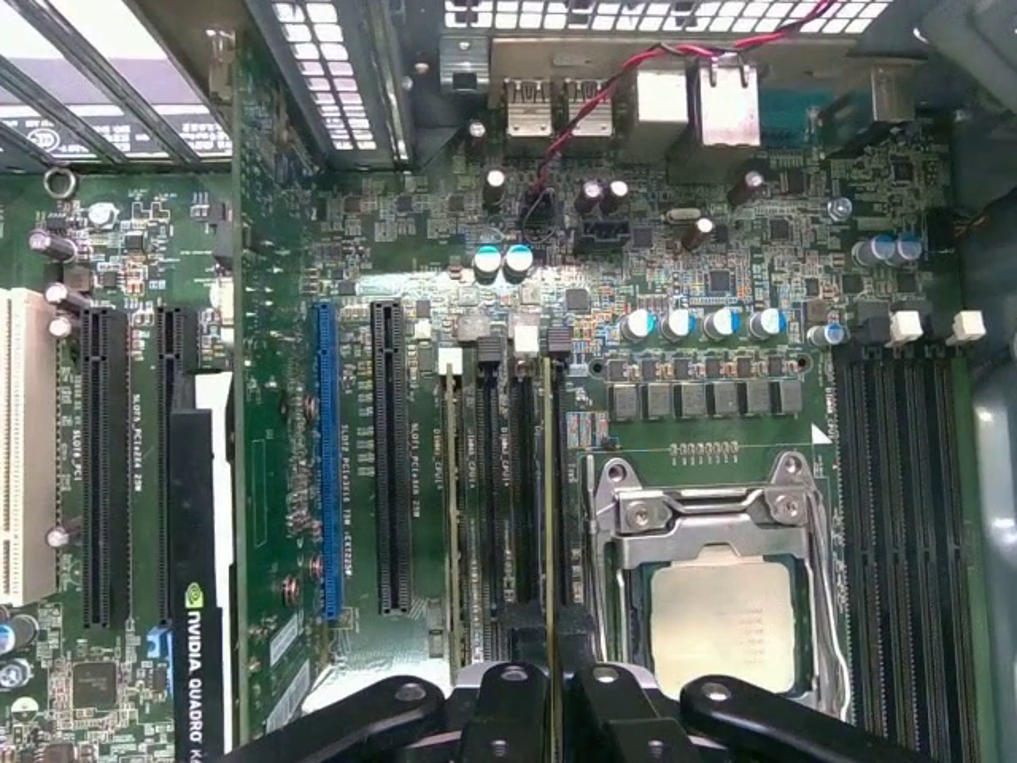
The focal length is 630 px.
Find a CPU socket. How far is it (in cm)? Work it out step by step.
Pixel: (715, 622)
Edge pixels: (593, 592), (831, 584)
Apparent size = √((831 − 593)² + (592 − 584)²) = 238 px
Real size ≈ 7.4 cm
Depth = focal length × real size / apparent size = 630 × 7.4 / 238 = 19.6 cm
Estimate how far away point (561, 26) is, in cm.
15.8
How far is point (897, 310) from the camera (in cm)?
20.0
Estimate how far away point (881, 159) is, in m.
0.21
